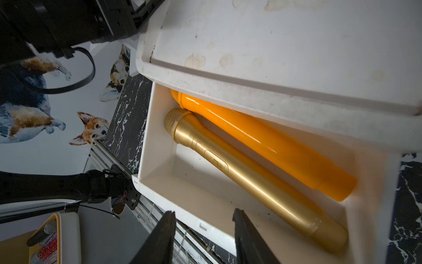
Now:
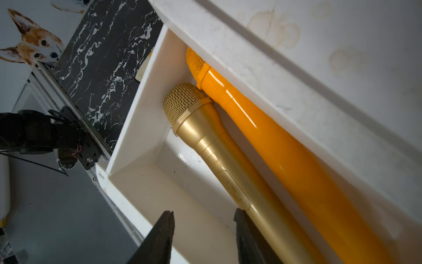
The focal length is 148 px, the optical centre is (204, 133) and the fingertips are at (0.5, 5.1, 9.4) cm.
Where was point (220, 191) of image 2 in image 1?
[218, 175]
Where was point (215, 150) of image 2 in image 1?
[197, 139]
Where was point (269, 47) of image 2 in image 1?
[195, 70]
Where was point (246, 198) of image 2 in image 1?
[224, 163]
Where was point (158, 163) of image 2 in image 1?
[174, 172]
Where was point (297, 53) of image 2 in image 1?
[205, 66]
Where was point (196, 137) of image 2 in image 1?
[186, 136]
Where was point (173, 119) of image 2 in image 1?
[170, 130]
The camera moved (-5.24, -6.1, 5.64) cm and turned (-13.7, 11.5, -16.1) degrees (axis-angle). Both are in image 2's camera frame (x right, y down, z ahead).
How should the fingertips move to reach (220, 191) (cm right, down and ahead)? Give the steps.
In image 1: (218, 175)
Lens distortion: small
Without the rotation = (218, 175) rotated by (13.7, -11.5, 16.1) degrees = (181, 137)
Shift in y = 137 − 191 = -54 px
Pixels from centre = 137 − 133 = 4 px
Depth = (focal length × move down − pixels from centre × move ahead) ÷ shift = (148 × (-6.1) − 4 × 5.64) ÷ (-54) = (-902.8 − 22.56) ÷ (-54) = -925.36 ÷ (-54) = 17.1 cm
Right of the camera ≈ 1.8 cm
Down from the camera ≈ 6.2 cm
Offset = (right, down, depth) − fingertips = (1.8, 6.2, 17.1) − (0.5, 5.1, 9.4) = (1.3, 1.1, 7.7) cm
Between the fingers? no
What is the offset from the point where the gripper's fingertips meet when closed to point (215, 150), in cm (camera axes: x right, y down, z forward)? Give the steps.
In image 1: (197, 139)
Lens distortion: small
Without the rotation = (197, 139) rotated by (13.7, -11.5, 16.1) degrees = (170, 97)
Shift in y = 97 − 150 = -53 px
Pixels from centre = 97 − 133 = -36 px
Depth = (focal length × move down − pixels from centre × move ahead) ÷ shift = (148 × (-6.1) − (-36) × 5.64) ÷ (-53) = (-902.8 − (-203.04)) ÷ (-53) = -699.76 ÷ (-53) = 13.2 cm
Right of the camera = (x − centre x) × depth ÷ focal length = (215 − 204) × 13.2 ÷ 148 = 1.0 cm
Down from the camera = (y − centre y) × depth ÷ focal length = (150 − 133) × 13.2 ÷ 148 = 1.5 cm
Offset = (right, down, depth) − fingertips = (1.0, 1.5, 13.2) − (0.5, 5.1, 9.4) = (0.5, -3.6, 3.8) cm
Between the fingers? no
